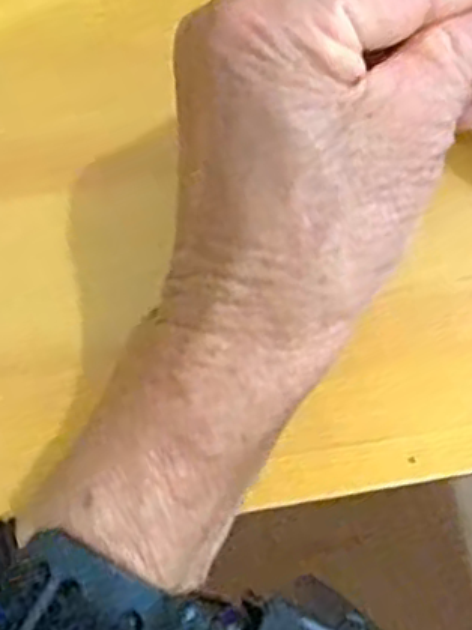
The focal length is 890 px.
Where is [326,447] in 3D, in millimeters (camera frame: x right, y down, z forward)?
(25, 36, 249)

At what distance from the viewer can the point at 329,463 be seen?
24.7 centimetres

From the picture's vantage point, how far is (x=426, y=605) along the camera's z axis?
28.24 inches

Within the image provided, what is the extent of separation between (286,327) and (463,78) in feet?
0.260

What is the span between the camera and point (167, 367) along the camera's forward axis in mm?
198

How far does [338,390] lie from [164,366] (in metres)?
0.073

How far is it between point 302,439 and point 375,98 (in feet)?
0.319

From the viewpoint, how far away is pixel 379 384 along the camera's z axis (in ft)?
0.838

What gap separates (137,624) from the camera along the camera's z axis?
0.655ft

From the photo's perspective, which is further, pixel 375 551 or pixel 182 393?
pixel 375 551

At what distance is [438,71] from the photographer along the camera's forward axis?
0.213 meters

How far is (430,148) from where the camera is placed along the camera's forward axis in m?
0.205

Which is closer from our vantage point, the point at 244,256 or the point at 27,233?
the point at 244,256

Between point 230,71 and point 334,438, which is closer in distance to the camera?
point 230,71

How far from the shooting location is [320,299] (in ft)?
0.641

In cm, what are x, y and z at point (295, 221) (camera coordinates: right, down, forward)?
(1.3, -2.0, 19.3)

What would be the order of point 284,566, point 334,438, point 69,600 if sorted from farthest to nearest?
1. point 284,566
2. point 334,438
3. point 69,600

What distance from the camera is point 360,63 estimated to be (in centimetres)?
20.6

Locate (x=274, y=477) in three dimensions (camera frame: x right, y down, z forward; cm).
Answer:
(1.0, 4.3, 24.3)

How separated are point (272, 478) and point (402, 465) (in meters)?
0.036

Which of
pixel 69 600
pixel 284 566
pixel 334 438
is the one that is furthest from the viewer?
pixel 284 566

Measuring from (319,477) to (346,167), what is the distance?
0.296 feet

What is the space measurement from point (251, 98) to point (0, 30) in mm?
134
